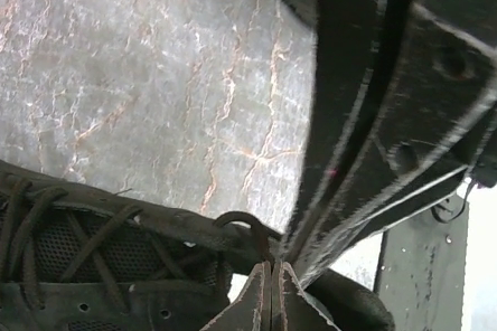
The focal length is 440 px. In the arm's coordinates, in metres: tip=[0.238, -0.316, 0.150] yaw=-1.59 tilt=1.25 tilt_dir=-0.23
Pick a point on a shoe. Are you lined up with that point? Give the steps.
Shoe: at (47, 273)
Spot straight below the gripper: (227, 287)
Gap right in the picture ~ -0.064 m
Gap up in the picture ~ 0.003 m
Picture right, in the arm's axes = (cos(yaw), sin(yaw)) = (cos(-1.59), sin(-1.59)) = (-0.019, -1.000)
Picture up, in the arm's axes = (-sin(yaw), cos(yaw)) = (1.000, -0.019)
Move = gap right * picture right + gap up * picture up = -0.064 * (-0.019, -1.000) + 0.003 * (1.000, -0.019) = (0.004, 0.064) m
Target = tip + move = (0.238, -0.316) + (0.004, 0.064) = (0.242, -0.252) m
Distance to move = sqrt(0.004**2 + 0.064**2) = 0.064 m
Lined up (within 0.02 m)? 0.064 >= 0.02, so no
